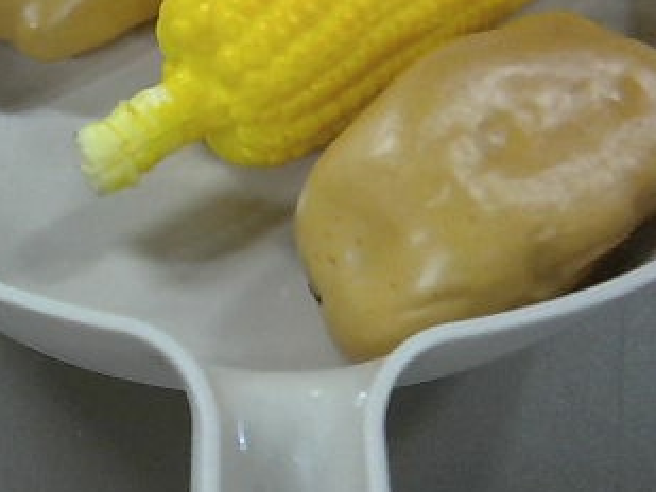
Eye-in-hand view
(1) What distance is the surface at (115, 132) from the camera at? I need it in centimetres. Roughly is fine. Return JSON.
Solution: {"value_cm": 21}
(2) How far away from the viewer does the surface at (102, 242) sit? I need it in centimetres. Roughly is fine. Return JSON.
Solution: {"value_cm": 22}
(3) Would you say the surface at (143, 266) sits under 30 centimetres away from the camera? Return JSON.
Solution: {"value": true}
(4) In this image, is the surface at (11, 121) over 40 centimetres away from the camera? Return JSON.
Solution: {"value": false}
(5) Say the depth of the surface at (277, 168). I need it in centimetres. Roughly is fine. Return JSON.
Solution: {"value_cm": 23}
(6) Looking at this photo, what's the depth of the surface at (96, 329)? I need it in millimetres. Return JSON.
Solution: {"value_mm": 153}
